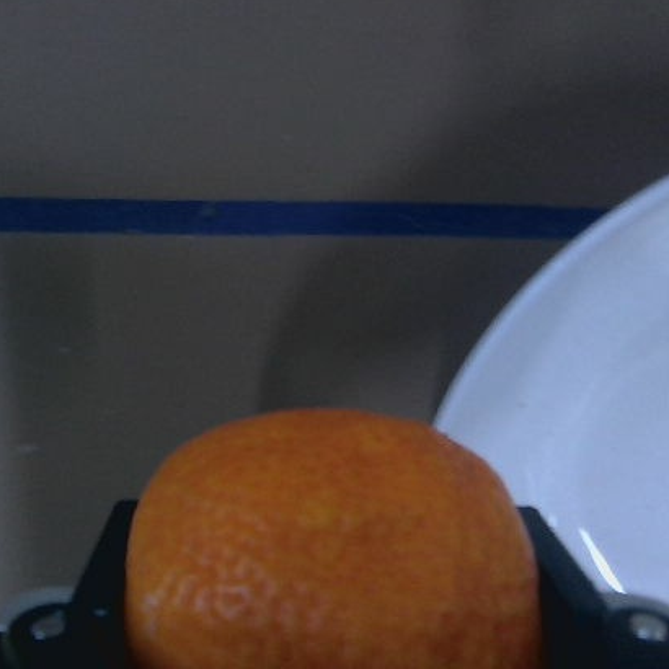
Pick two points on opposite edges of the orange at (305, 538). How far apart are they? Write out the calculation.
Real size: about 6.8 cm
Edges: (129, 538), (527, 538)
Size in the image = 527 - 129 = 398 px
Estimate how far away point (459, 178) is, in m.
0.21
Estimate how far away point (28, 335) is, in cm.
22.2
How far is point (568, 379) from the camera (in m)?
0.21
